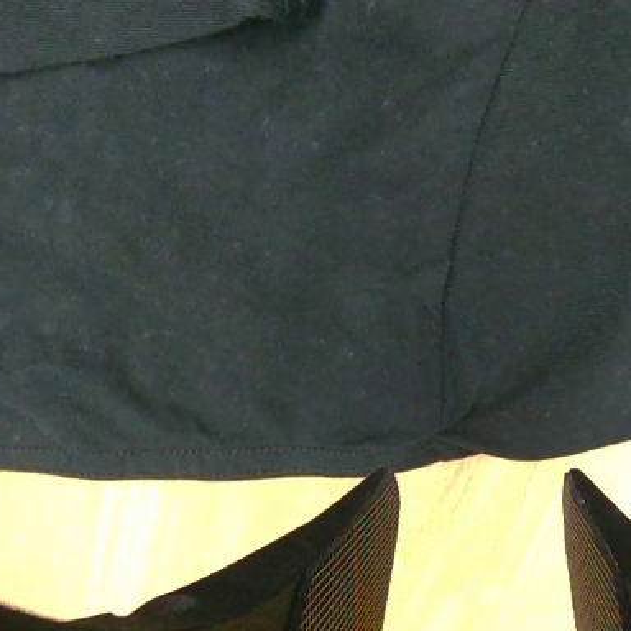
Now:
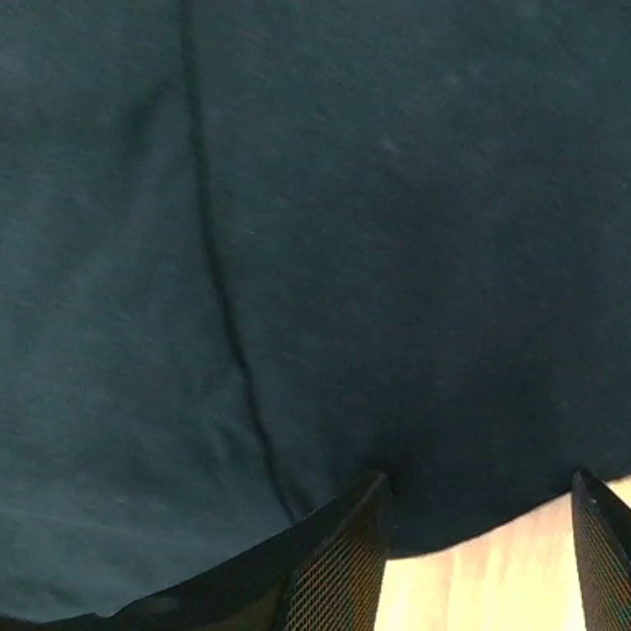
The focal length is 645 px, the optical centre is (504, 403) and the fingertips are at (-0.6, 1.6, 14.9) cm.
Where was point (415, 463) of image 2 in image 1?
[548, 375]
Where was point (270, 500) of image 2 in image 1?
[434, 371]
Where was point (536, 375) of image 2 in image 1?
out of view
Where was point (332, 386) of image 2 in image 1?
[511, 292]
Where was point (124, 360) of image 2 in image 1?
[359, 233]
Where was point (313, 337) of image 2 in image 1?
[511, 251]
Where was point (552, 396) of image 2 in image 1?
out of view
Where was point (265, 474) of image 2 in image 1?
[437, 349]
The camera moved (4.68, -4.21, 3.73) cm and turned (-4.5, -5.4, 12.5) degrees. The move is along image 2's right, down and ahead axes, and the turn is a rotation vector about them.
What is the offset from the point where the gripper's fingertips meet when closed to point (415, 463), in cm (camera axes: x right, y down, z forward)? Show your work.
In image 1: (548, 375)
Lens distortion: small
Corrected for the turn = (548, 375) rotated by (4.5, 5.4, -12.5) degrees = (597, 308)
Shift in x = 597 - 415 = 182 px
Pixels from centre = 597 - 504 = 93 px
Depth = (focal length × move right - pixels from centre × move ahead) / shift = (645 × 4.68 - 93 × 3.73) / 182 = (3018.6 - 346.89) / 182 = 2671.71 / 182 = 14.7 cm
Right of the camera = (x - centre x) × depth / focal length = (415 - 504) × 14.7 / 645 = -2.0 cm
Down from the camera = (y - centre y) × depth / focal length = (463 - 403) × 14.7 / 645 = 1.4 cm
Offset = (right, down, depth) - fingertips = (-2.0, 1.4, 14.7) - (-0.6, 1.6, 14.9) = (-1.4, -0.2, -0.2) cm
Between the fingers? yes
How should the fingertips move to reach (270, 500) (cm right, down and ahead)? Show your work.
In image 1: (434, 371)
Lens distortion: small
Corrected for the turn = (434, 371) rotated by (4.5, 5.4, -12.5) degrees = (484, 330)
Shift in x = 484 - 270 = 214 px
Pixels from centre = 484 - 504 = -20 px
Depth = (focal length × move right - pixels from centre × move ahead) / shift = (645 × 4.68 - (-20) × 3.73) / 214 = (3018.6 - (-74.6)) / 214 = 3093.2 / 214 = 14.5 cm
Right of the camera = (x - centre x) × depth / focal length = (270 - 504) × 14.5 / 645 = -5.3 cm
Down from the camera = (y - centre y) × depth / focal length = (500 - 403) × 14.5 / 645 = 2.2 cm
Offset = (right, down, depth) - fingertips = (-5.3, 2.2, 14.5) - (-0.6, 1.6, 14.9) = (-4.7, 0.6, -0.4) cm
Between the fingers? maybe
